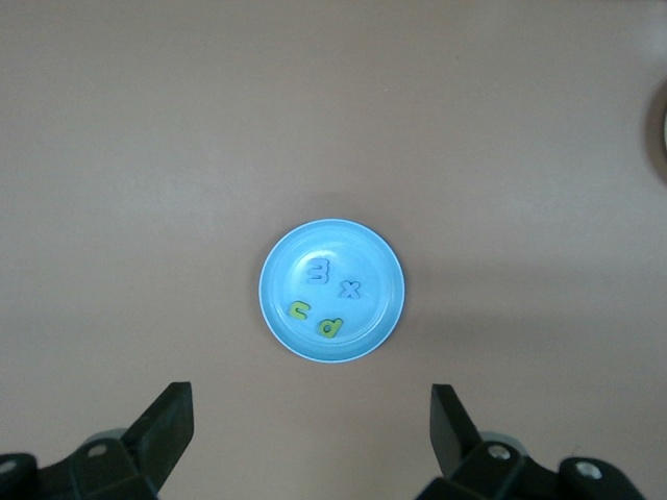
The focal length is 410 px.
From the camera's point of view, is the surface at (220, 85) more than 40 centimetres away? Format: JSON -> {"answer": true}
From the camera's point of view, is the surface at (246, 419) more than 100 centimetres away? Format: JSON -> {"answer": false}
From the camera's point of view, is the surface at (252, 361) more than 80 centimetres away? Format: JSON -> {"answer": false}
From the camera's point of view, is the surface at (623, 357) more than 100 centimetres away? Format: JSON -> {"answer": false}
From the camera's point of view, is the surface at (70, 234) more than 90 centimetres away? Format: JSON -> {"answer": false}
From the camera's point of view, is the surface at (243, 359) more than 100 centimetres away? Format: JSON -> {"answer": false}
